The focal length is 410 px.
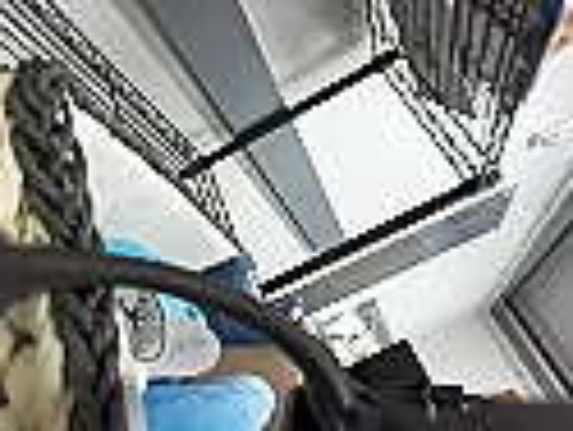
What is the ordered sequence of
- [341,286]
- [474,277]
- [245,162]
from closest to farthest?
[245,162], [341,286], [474,277]

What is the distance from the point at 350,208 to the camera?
1.46 m

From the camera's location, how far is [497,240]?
8.360 feet

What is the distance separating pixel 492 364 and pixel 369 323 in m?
2.32

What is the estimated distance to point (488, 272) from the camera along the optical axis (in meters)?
3.20

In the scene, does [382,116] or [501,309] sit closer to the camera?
[382,116]

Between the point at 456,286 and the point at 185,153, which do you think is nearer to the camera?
the point at 185,153

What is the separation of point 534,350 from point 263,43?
447.9 cm

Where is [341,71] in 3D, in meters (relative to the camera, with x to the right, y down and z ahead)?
(0.117, -0.312, 0.912)

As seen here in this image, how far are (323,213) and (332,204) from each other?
6.0 centimetres

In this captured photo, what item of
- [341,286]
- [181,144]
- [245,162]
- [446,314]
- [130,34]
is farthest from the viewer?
[446,314]

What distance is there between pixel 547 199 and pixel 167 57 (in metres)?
2.17

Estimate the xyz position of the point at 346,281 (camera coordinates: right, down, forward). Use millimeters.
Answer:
(302, 343, 2146)

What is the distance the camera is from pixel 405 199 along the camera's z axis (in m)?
1.55

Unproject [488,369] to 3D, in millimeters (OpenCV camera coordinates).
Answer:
(2038, 1565, 4333)

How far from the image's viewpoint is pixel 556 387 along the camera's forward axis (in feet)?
13.09

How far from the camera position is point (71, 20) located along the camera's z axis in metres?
0.59

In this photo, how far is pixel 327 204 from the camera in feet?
4.28

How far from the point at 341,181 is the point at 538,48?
0.86m

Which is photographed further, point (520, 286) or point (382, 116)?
point (520, 286)

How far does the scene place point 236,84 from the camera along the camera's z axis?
774 millimetres

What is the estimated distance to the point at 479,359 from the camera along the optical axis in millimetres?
4380

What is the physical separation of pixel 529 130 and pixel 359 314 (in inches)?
62.57
